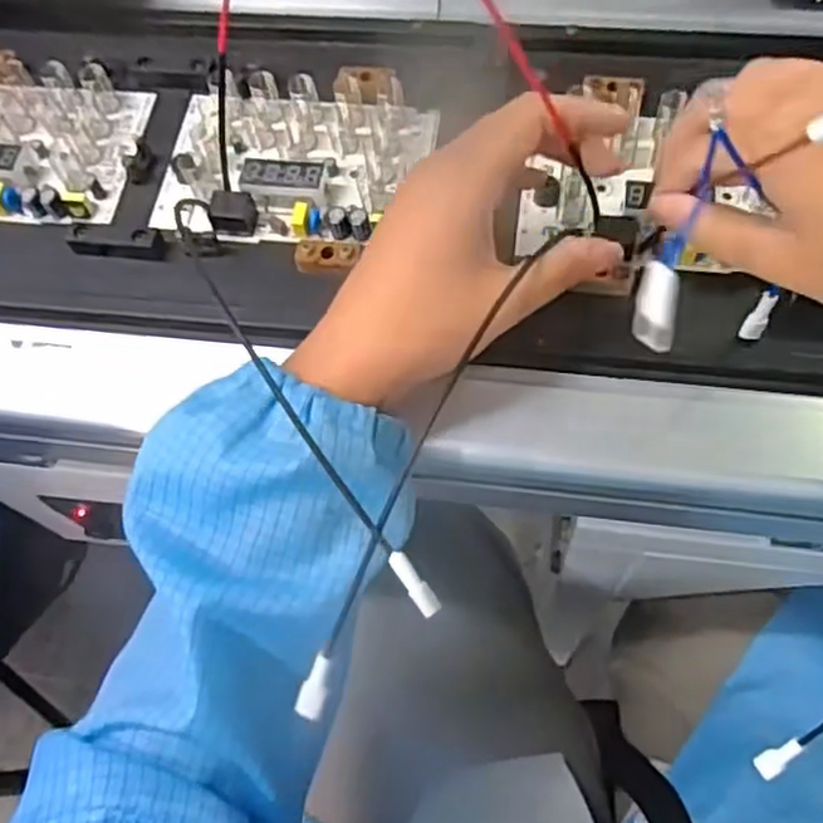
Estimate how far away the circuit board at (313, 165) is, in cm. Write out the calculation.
Endpoints: (173, 145), (436, 145)
Physical span ≈ 13.1 cm
Apparent span = 436 - 173 = 263 px
Focal length ≈ 820 px
Depth = focal length · physical span / apparent span = 820 · 13.1 / 263 = 40.8 cm
